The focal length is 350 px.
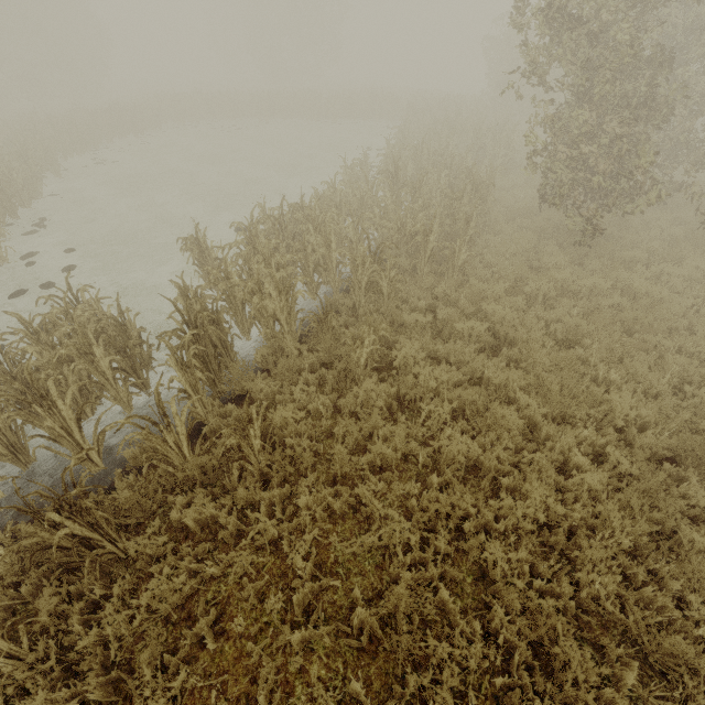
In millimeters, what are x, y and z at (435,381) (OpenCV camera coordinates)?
(1395, 490, 5914)

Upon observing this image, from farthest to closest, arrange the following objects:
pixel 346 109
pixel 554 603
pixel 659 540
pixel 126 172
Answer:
pixel 346 109 → pixel 126 172 → pixel 659 540 → pixel 554 603

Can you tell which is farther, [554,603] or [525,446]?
[525,446]

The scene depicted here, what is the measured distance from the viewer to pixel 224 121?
29.7 metres

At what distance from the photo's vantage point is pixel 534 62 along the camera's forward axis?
7.73 m

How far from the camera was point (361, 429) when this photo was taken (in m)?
5.66

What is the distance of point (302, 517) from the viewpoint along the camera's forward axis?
444 centimetres

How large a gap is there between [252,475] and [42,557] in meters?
2.44

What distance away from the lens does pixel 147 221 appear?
13.9m

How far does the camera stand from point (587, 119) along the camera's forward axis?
827 centimetres

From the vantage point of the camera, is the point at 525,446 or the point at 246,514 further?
the point at 525,446

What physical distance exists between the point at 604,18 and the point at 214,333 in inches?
388

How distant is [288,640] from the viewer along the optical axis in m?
3.62

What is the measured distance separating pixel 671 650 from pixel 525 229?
407 inches

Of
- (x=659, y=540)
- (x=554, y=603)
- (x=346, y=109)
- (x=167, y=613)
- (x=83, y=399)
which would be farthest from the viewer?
(x=346, y=109)

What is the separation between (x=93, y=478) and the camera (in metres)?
5.14

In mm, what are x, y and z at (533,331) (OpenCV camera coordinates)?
(3430, -407, 6672)

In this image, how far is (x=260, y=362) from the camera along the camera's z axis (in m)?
6.66

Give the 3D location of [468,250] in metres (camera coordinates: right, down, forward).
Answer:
(2.99, -2.62, 9.08)

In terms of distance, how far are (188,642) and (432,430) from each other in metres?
3.88

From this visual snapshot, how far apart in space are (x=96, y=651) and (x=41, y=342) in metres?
5.24

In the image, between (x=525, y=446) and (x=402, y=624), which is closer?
(x=402, y=624)

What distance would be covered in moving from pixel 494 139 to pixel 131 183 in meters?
17.4
